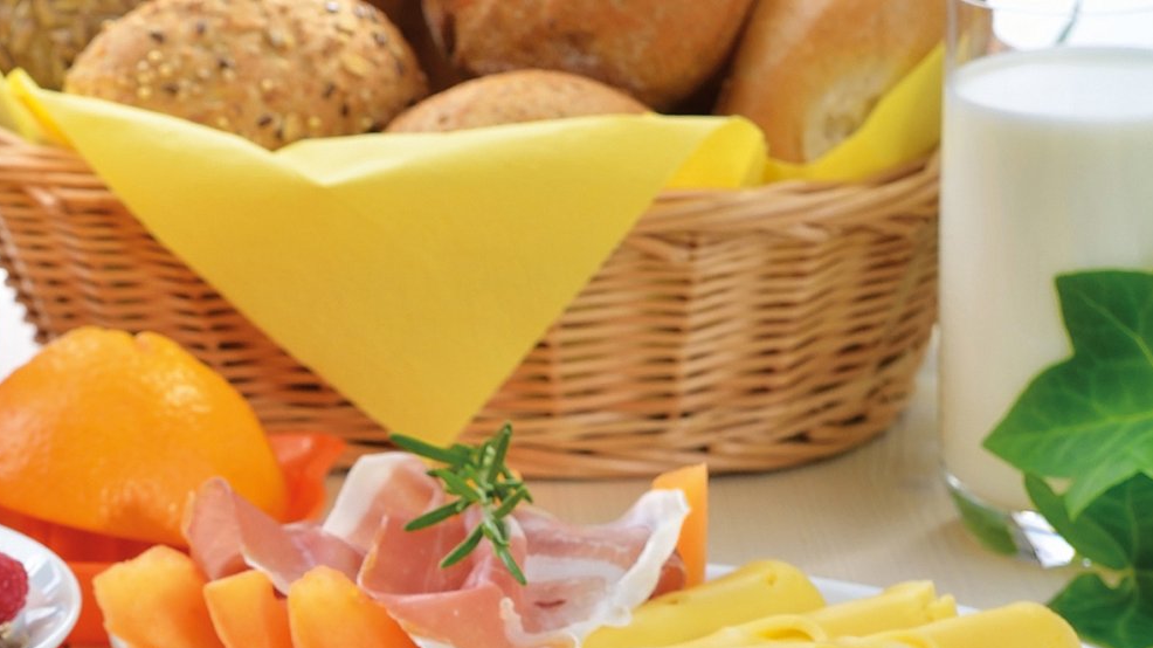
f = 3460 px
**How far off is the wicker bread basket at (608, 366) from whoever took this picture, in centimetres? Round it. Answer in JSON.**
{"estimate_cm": 104}

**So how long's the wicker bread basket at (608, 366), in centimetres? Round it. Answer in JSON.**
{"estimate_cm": 28}

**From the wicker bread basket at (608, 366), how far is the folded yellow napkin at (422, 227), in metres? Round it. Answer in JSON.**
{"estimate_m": 0.08}

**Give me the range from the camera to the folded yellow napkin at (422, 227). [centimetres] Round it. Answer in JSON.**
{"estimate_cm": 100}

